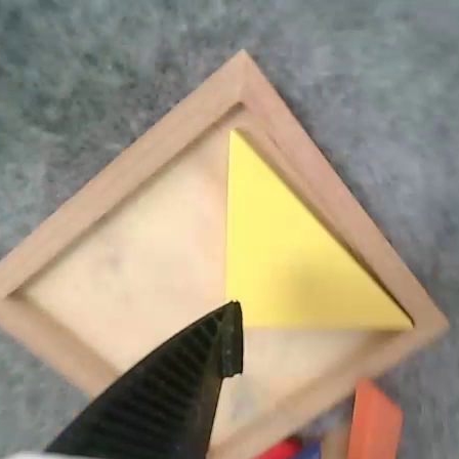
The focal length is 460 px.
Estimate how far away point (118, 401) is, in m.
0.089
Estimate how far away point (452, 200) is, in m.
0.167
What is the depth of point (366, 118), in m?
0.153
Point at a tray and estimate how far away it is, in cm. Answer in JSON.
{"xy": [111, 176], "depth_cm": 15.0}
